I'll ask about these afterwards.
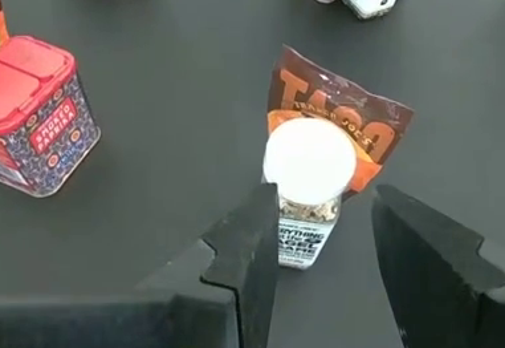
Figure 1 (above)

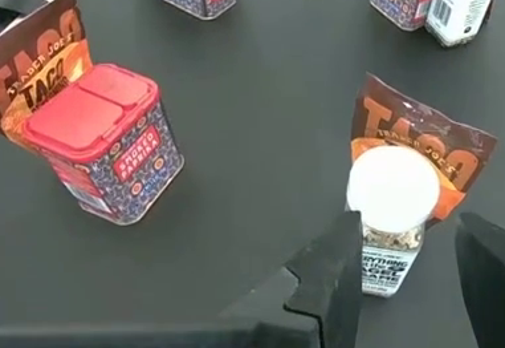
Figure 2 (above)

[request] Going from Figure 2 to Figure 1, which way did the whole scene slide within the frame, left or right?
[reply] Left.
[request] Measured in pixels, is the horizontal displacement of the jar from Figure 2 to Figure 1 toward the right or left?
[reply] Left.
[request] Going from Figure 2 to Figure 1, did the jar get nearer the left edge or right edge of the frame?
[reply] Left edge.
